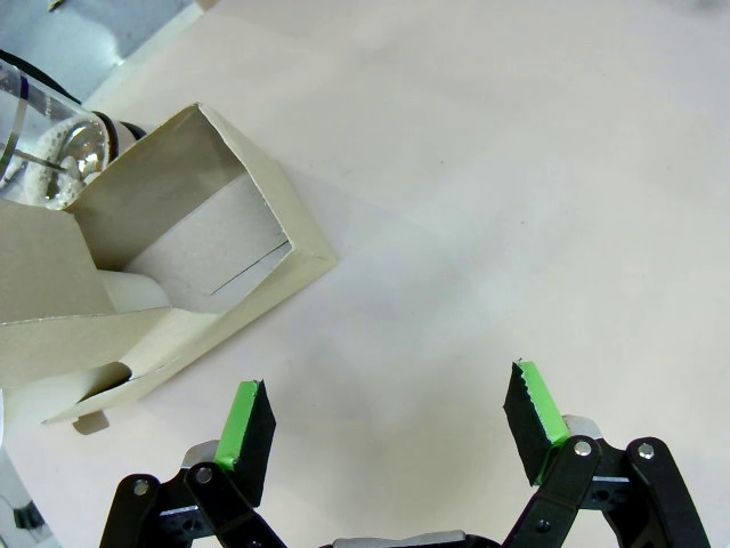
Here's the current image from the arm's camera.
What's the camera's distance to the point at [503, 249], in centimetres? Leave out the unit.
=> 23.5
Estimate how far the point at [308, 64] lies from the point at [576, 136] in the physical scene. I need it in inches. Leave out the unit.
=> 7.4
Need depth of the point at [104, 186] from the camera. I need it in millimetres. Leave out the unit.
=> 178
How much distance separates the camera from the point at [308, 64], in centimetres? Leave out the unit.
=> 26.0
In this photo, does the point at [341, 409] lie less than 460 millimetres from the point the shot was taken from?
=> Yes.
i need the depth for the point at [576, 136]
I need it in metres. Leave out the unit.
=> 0.232
